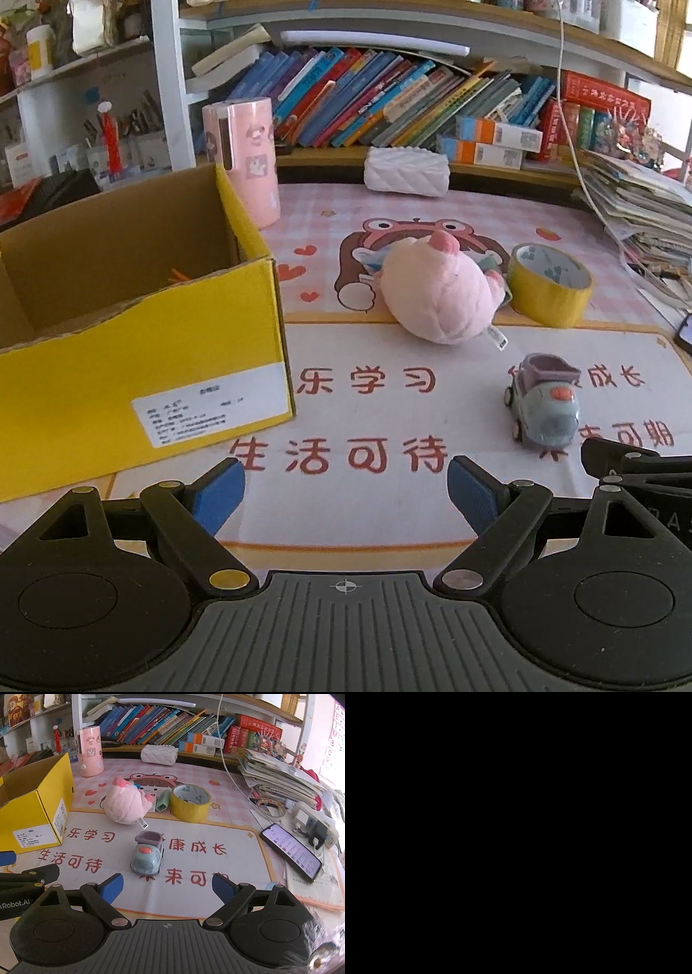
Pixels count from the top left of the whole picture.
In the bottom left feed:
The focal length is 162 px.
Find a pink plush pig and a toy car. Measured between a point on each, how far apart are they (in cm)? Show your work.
Pink plush pig: at (127, 801), depth ≈ 25.2 cm
Toy car: at (148, 855), depth ≈ 20.5 cm
Difference in the image plane ≈ 9.0 cm
Depth difference = 25.2 - 20.5 = 4.7 cm
Straight-line distance = √(difference in the image plane² + depth difference²) = √(9.0² + 4.7²) = 10.2 cm
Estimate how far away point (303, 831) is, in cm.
29.7
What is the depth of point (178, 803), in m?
0.304
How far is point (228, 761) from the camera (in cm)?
55.4
